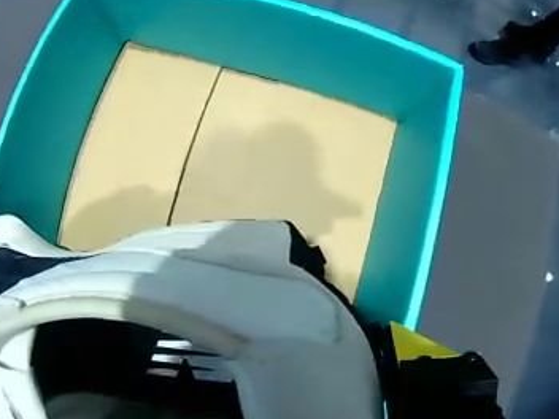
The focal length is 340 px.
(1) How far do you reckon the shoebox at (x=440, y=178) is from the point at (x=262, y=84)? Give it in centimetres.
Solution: approx. 22.7 cm
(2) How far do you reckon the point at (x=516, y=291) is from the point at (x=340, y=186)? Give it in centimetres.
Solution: approx. 27.6 cm
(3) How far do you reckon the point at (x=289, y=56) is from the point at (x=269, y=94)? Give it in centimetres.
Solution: approx. 6.4 cm
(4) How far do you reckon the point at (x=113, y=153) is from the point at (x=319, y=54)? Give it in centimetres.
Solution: approx. 24.9 cm
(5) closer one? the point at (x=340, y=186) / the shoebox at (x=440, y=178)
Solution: the shoebox at (x=440, y=178)
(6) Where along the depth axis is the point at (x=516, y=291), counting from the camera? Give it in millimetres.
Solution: approx. 352 mm
